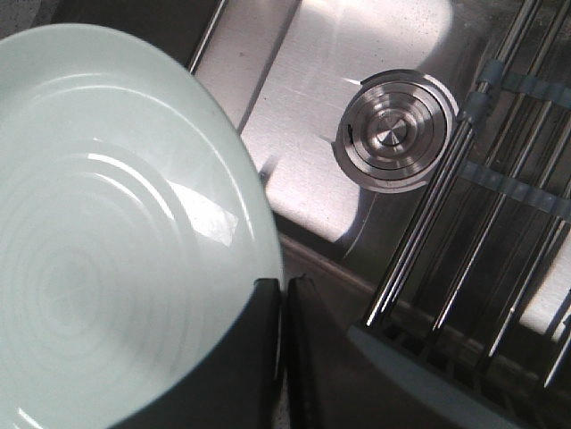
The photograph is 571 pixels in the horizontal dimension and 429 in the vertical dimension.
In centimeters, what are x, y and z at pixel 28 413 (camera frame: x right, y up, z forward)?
(-9.0, -7.4, 15.3)

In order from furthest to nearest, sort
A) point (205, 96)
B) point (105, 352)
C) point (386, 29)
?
1. point (386, 29)
2. point (105, 352)
3. point (205, 96)

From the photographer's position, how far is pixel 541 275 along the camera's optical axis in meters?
0.412

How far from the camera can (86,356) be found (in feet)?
0.501

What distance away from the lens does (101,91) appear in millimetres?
157

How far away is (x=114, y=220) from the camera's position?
15.3cm

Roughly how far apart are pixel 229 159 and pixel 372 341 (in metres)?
0.159

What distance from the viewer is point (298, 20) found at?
21.66 inches

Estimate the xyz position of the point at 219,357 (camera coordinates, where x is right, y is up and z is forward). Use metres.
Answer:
(-0.012, -0.028, 0.077)

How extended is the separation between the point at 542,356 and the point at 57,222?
424 mm

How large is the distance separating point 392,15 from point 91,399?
19.07 inches

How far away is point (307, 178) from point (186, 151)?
1.201ft

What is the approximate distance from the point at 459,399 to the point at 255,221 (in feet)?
0.543

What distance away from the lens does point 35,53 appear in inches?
6.10

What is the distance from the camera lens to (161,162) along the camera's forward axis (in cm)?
15.0

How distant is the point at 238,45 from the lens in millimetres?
576

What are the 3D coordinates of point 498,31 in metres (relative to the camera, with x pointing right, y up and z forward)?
(0.216, 0.172, 0.453)

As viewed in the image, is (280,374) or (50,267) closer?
(280,374)

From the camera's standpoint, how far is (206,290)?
5.56 inches

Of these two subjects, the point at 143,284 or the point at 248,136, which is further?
the point at 248,136

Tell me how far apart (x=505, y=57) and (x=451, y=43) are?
0.688 ft

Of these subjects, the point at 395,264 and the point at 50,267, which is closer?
the point at 50,267

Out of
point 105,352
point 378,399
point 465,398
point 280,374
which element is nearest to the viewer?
point 378,399
